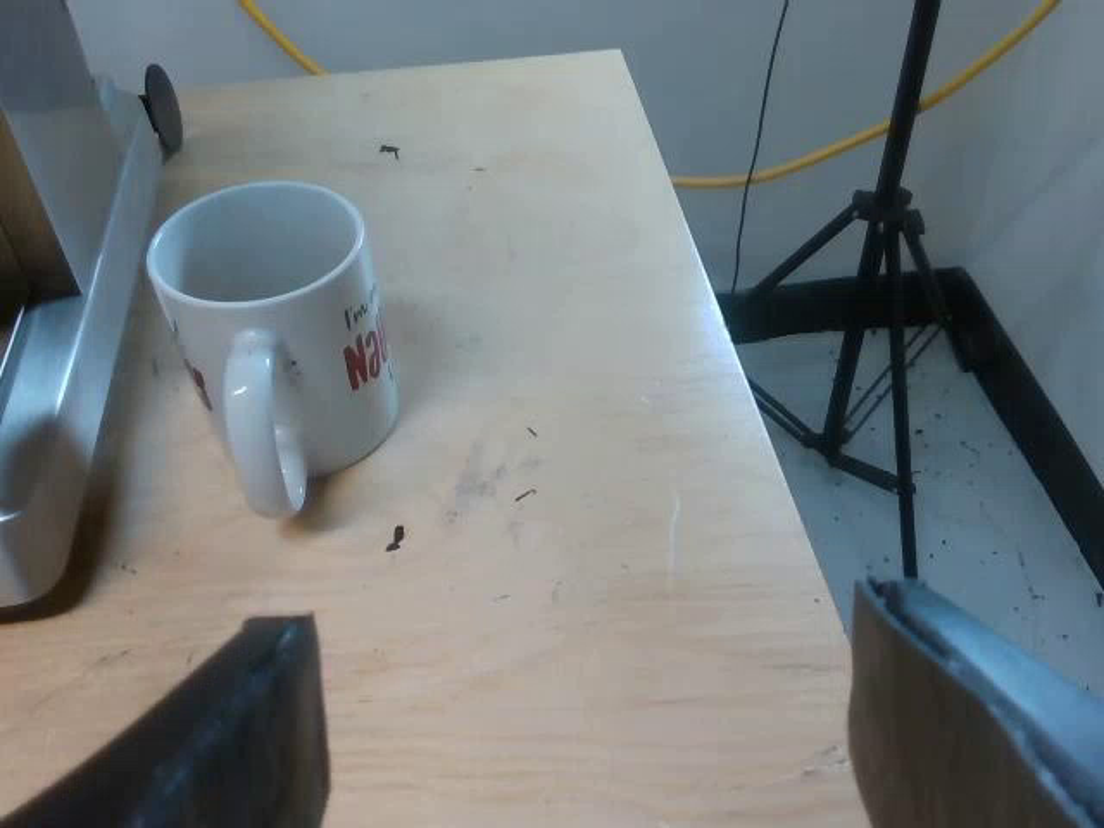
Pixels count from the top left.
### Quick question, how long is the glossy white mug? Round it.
12 centimeters

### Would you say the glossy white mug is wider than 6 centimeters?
yes

